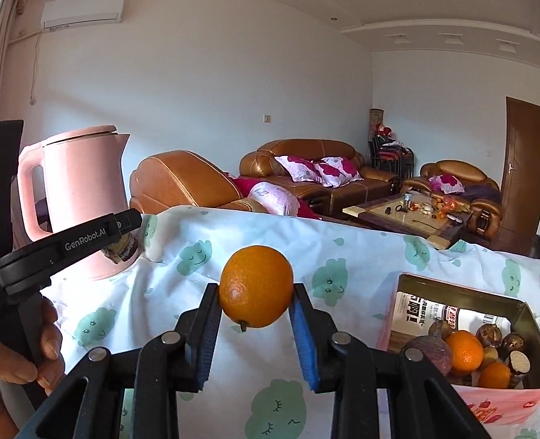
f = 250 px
Estimate the true distance between the kettle located at column 83, row 199 and the point at column 153, row 178. I need it in m.
1.20 metres.
Pick the farther one: the point at column 404, row 216 or the kettle located at column 83, row 199.
The point at column 404, row 216.
Say whether the point at column 185, row 322 is located less than 0.1 metres from the camera that shot this.
Yes.
Depth estimate for the point at column 164, row 88, please. I need it in m.
1.97 metres.
Given the point at column 153, row 178 and the point at column 397, row 161, return the one farther from the camera.
The point at column 397, row 161.
What is the distance between the camera and the point at column 132, row 60 (m)?
1.68 metres.
Let me know the depth of the point at column 286, row 182. I need it in m.
2.26 metres.
